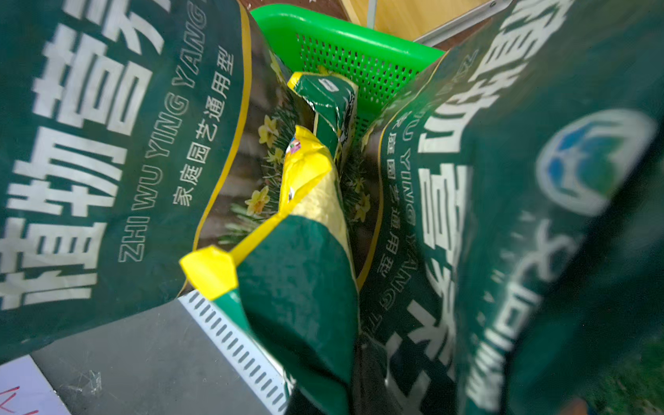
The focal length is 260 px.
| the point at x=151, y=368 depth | 14 in |
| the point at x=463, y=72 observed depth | 4 in |
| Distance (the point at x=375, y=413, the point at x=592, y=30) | 4 in |
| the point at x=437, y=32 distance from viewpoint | 13 in |
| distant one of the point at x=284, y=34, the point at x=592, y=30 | The point at x=284, y=34 |
